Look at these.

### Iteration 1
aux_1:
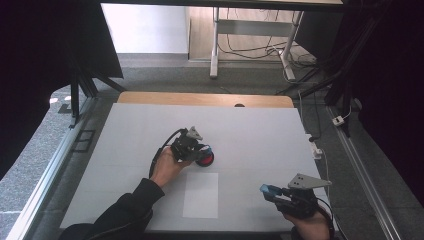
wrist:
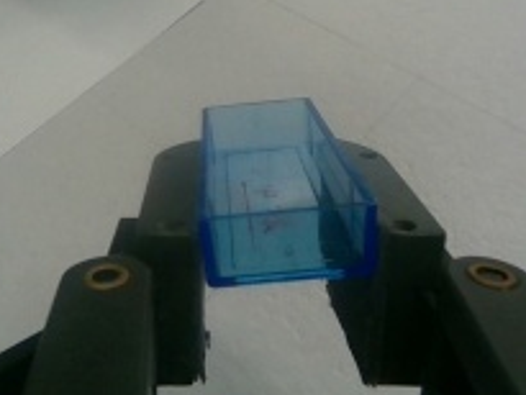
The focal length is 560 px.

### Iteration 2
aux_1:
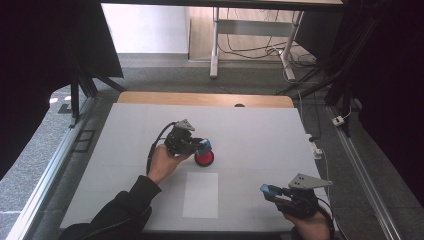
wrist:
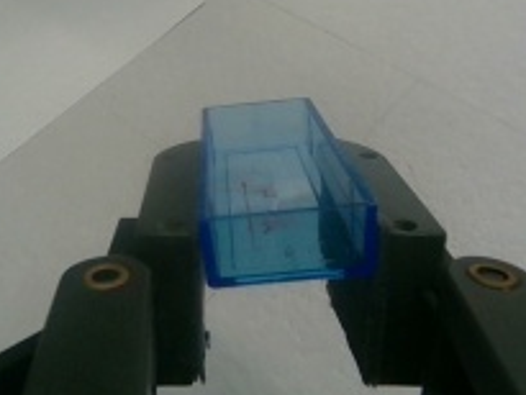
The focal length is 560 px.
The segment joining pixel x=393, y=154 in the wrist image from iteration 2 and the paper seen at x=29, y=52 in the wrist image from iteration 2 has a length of 17.5 cm.
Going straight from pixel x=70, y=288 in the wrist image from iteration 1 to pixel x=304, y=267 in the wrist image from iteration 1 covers 3.3 cm.
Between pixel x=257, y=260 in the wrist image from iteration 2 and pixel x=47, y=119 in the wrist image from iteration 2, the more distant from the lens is pixel x=47, y=119 in the wrist image from iteration 2.
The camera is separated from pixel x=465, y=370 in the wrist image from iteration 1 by 6.5 cm.
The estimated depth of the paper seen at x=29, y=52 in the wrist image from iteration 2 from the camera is 25.6 cm.
